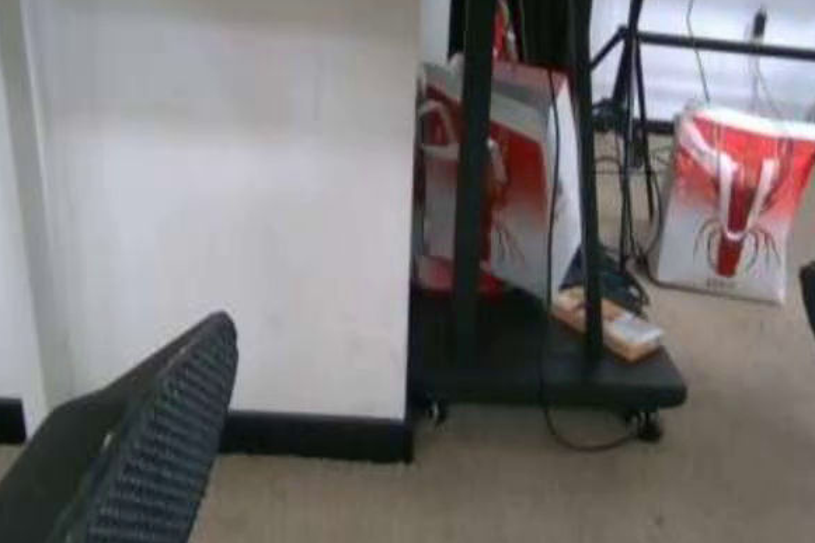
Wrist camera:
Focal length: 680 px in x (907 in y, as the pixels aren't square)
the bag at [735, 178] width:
28 centimeters
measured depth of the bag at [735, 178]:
145 centimeters
